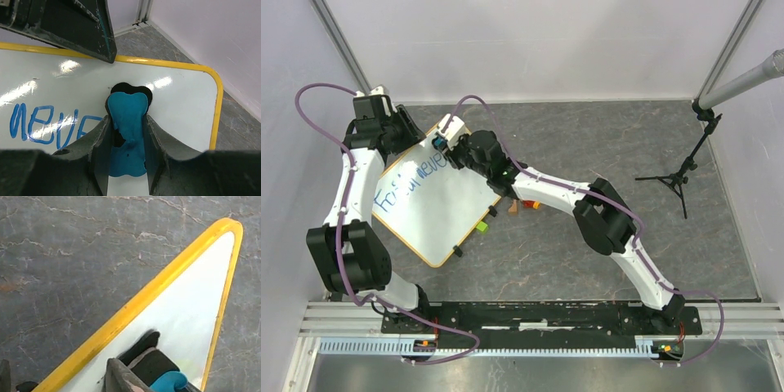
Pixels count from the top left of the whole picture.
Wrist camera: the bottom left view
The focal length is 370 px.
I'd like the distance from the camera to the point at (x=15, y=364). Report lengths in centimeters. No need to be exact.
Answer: approximately 33 cm
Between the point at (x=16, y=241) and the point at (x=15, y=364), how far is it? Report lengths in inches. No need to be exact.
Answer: approximately 5 in
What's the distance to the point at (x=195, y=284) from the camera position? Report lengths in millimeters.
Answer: approximately 193 mm
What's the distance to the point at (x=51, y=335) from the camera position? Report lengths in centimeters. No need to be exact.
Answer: approximately 35 cm
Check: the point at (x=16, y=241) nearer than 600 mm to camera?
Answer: yes
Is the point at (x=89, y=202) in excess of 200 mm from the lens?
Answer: yes
